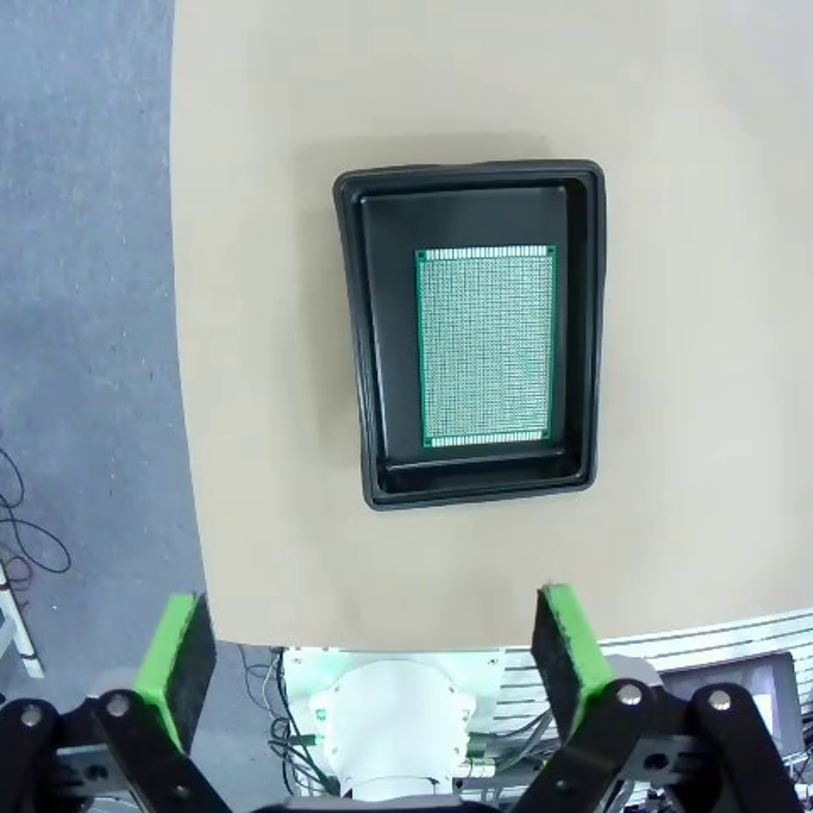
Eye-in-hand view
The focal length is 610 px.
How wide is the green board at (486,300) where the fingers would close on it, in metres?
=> 0.081 metres.
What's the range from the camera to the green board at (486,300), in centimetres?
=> 33.9 centimetres.
